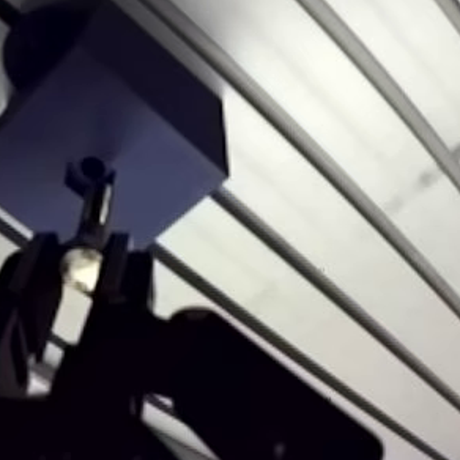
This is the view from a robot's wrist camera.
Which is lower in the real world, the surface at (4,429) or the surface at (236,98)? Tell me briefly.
The one that's lower is the surface at (236,98).

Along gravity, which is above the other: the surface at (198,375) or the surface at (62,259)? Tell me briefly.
Of the surface at (198,375) and the surface at (62,259), the surface at (198,375) is higher.

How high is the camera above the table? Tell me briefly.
The lens's height over the table is 10.4 inches.

